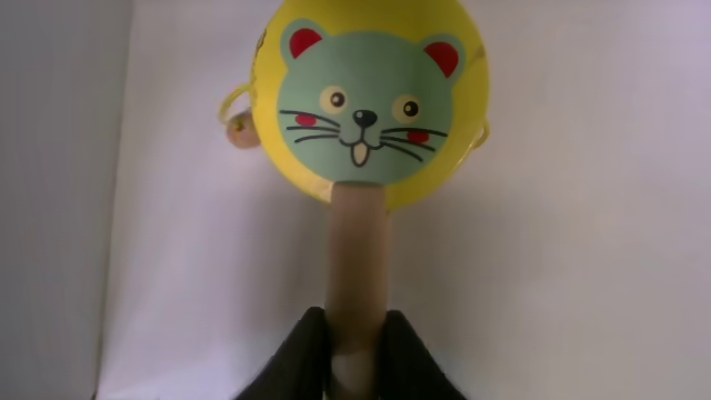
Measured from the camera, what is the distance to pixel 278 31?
0.268 feet

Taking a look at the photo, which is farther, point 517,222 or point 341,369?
point 517,222

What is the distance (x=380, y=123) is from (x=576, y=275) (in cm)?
8.5

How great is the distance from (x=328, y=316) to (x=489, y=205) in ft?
0.218

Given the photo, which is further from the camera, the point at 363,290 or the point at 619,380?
the point at 619,380

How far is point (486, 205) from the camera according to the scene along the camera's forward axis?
0.119 m

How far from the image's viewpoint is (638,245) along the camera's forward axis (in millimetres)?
117

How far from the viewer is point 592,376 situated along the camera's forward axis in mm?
113

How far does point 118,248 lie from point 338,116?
93 mm

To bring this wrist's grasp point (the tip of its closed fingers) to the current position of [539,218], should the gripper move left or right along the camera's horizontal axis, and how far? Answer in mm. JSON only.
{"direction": "right", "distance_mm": 60}

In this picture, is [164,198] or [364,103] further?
[164,198]

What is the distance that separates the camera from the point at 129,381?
0.118 m

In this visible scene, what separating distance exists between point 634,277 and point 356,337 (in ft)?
0.315

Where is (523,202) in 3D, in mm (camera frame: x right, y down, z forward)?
(56, 0, 119)

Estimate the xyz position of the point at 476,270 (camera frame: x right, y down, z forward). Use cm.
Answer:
(4.0, 2.2, 11.7)

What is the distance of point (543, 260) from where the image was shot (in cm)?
11.7

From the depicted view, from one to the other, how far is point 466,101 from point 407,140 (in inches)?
0.65

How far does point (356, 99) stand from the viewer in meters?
0.079

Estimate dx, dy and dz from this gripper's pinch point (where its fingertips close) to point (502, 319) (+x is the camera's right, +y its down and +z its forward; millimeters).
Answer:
(47, 7, 16)

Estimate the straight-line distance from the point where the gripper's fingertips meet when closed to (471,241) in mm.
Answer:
46

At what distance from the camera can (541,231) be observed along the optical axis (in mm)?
118

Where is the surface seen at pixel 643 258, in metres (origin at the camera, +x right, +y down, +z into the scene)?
(0.093, 0.018, 0.116)

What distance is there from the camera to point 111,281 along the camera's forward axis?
121 mm

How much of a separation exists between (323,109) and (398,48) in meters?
0.021

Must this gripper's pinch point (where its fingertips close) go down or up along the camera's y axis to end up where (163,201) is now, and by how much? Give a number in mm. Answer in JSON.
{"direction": "up", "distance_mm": 31}
